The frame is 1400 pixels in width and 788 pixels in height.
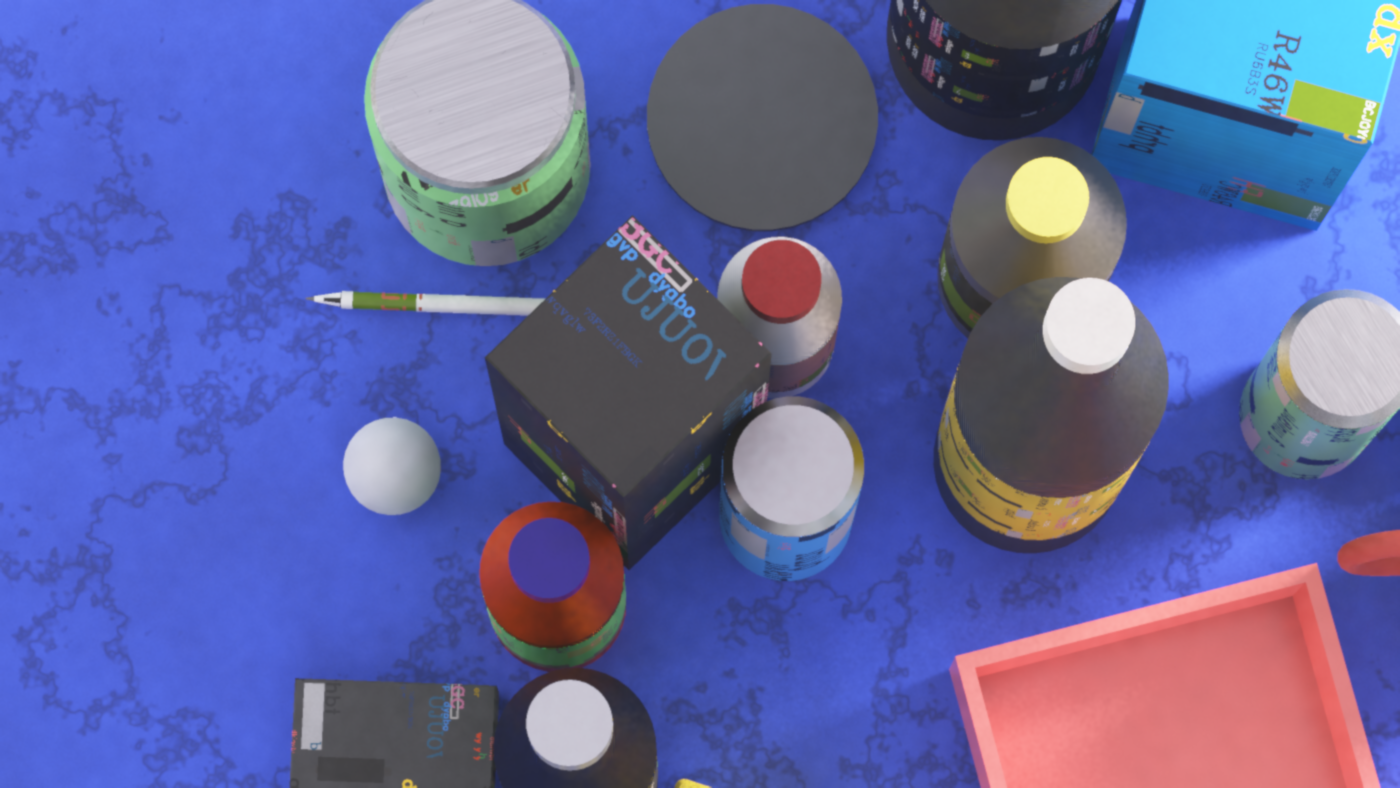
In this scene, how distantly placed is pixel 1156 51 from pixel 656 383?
230mm

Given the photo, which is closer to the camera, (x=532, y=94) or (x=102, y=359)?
(x=532, y=94)

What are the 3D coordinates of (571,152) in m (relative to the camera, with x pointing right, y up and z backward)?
(-0.049, 0.092, -1.847)

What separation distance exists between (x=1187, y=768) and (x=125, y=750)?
420 millimetres

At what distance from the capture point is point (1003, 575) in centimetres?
193.9

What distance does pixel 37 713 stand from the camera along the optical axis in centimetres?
192.8

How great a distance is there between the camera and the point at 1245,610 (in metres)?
1.93

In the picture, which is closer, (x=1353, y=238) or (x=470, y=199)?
(x=470, y=199)

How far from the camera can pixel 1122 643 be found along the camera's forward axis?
1.93 metres

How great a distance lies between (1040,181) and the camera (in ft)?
5.94

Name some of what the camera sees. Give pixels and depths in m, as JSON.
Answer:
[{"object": "box", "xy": [627, 388], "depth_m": 1.749}, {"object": "can", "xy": [1324, 385], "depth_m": 1.816}]

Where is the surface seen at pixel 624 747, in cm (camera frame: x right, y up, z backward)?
(-2.7, -12.8, -175.7)

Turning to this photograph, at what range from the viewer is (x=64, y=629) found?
1934 millimetres

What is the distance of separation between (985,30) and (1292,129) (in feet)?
0.40

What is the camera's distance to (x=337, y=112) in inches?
77.55

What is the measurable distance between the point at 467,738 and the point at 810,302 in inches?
8.93

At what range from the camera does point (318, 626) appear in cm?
193.4
